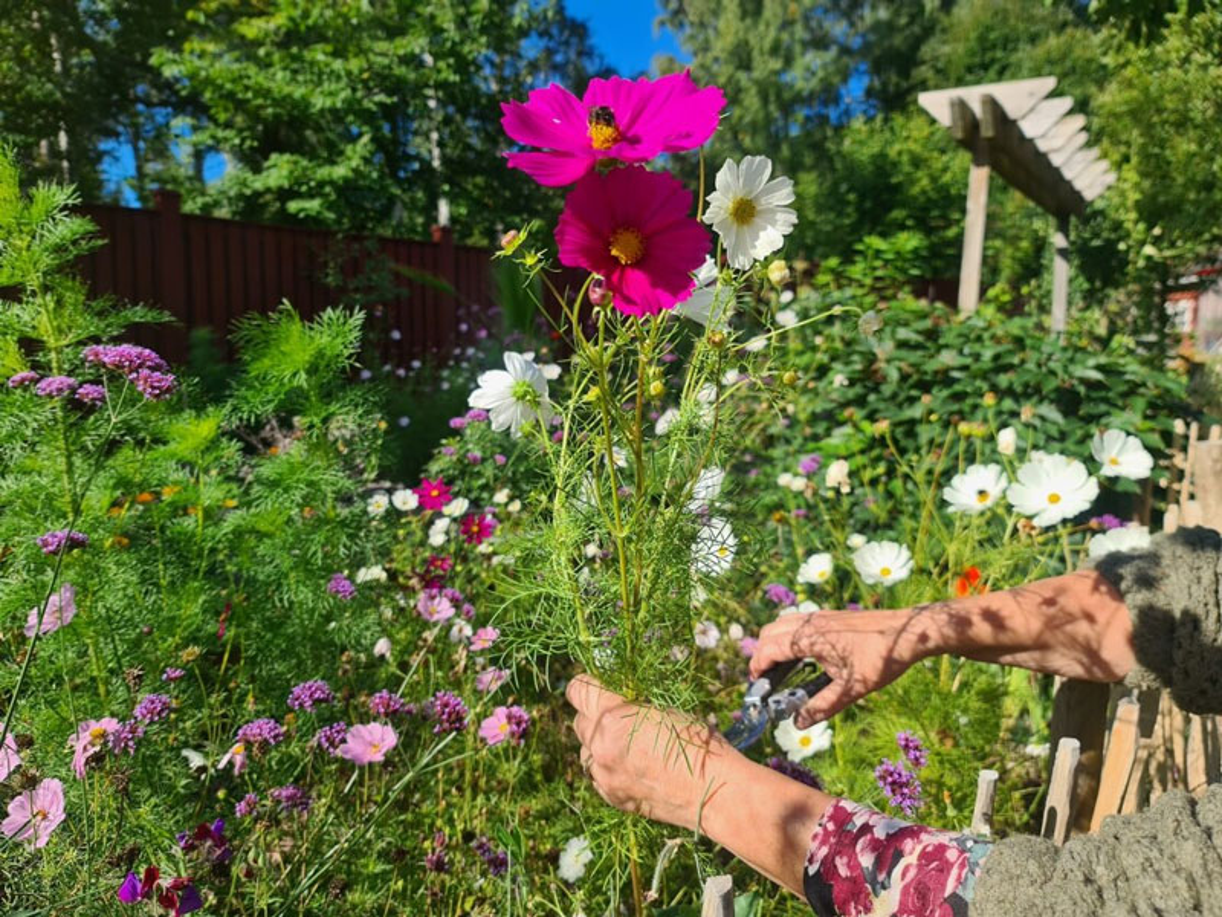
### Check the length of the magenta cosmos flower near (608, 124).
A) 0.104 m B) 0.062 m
A

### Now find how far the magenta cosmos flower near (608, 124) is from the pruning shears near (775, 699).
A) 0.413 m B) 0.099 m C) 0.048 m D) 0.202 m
A

